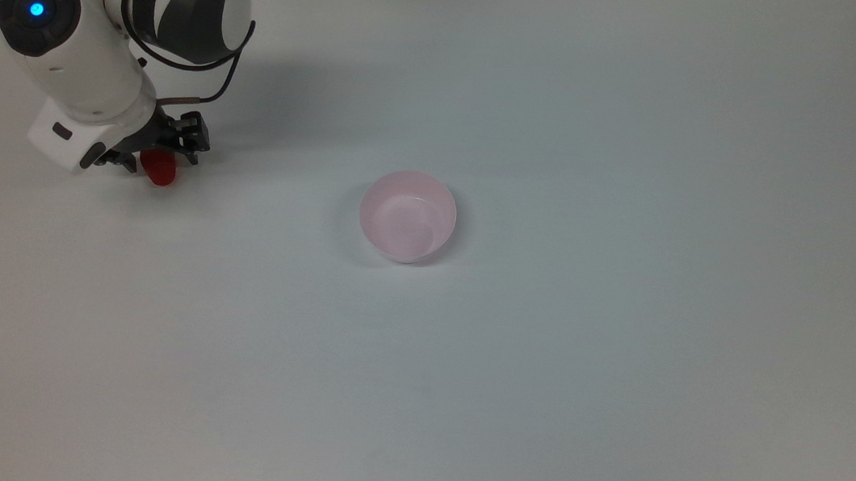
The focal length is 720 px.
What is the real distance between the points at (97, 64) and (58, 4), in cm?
5.8
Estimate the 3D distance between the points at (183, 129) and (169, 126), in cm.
1.8
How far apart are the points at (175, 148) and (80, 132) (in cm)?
15.5
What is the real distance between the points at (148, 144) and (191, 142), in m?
0.092
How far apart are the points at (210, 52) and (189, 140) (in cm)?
23.9
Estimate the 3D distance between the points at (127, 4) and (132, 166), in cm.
31.5
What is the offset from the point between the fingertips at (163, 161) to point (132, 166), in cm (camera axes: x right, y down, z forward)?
-3.3, 0.8, -1.4
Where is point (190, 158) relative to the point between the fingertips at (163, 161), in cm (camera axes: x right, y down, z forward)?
4.2, -0.1, -1.9
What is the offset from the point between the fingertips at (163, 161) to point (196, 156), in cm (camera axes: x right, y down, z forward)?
4.7, -0.5, -1.2
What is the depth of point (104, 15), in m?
0.634
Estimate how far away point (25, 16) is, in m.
0.589
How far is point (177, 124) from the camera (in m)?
0.836
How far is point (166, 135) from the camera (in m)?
0.834
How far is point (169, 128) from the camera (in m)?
0.826
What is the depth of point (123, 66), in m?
0.667
